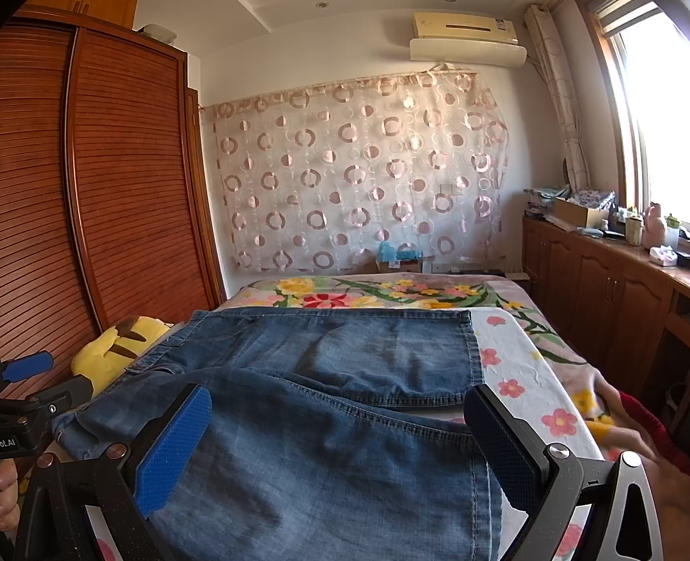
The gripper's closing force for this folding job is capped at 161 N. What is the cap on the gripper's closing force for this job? 161 N
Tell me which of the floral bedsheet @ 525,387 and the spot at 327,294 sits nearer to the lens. floral bedsheet @ 525,387
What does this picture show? A robot gripper's blue-padded jaws are in front of a denim garment spread out in a bedroom, with a wardrobe, a patterned curtain and a wooden cabinet around it.
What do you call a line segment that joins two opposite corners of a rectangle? It is called a diagonal.
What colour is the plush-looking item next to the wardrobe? Yellow with brown markings
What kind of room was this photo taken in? It was taken in a bedroom.
